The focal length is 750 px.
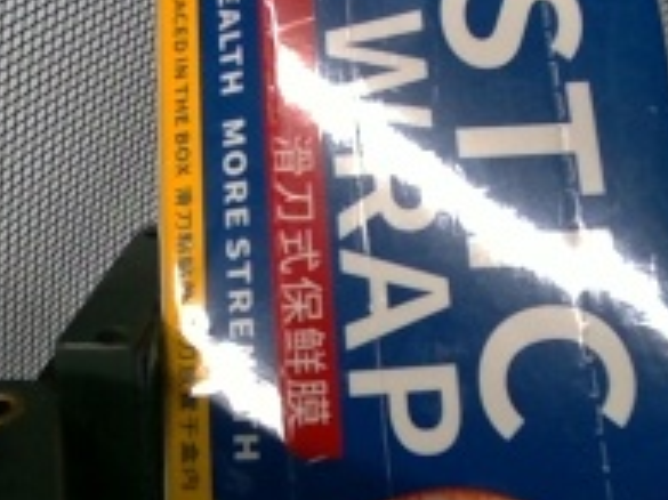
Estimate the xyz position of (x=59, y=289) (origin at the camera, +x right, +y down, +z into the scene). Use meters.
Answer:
(-0.103, 0.015, 0.283)

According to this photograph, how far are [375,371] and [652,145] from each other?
3.8cm

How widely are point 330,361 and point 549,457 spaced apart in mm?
23

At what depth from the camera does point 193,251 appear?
0.08 meters

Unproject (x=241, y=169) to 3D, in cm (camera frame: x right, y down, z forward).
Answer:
(-1.0, -0.9, 7.9)

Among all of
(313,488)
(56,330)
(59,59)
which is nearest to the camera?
(313,488)

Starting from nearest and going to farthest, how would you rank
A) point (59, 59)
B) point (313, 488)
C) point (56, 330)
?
1. point (313, 488)
2. point (56, 330)
3. point (59, 59)

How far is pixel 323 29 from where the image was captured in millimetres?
81

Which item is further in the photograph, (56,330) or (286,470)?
(56,330)

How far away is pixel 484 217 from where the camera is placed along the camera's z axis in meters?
0.08

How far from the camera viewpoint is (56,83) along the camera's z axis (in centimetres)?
30.9

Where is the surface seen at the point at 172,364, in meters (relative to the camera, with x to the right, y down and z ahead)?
(-0.016, 0.012, 0.077)

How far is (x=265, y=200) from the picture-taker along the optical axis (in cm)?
7.9

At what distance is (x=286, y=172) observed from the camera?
0.08 meters

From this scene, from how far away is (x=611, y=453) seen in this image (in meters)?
0.07

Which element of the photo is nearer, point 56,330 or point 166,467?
point 166,467

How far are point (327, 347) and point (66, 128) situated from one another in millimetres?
257

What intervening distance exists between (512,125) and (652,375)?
29 mm

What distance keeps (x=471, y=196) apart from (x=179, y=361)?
34 millimetres

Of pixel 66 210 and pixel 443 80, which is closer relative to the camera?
pixel 443 80

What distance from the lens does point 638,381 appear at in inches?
2.91

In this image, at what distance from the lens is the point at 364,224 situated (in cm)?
7.8
